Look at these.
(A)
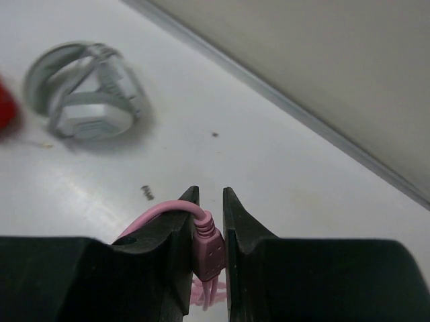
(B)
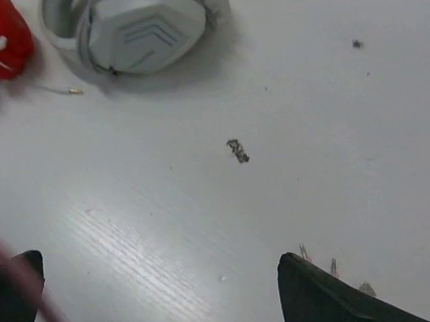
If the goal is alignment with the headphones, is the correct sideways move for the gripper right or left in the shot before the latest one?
Left.

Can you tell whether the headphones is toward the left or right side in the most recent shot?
Left.

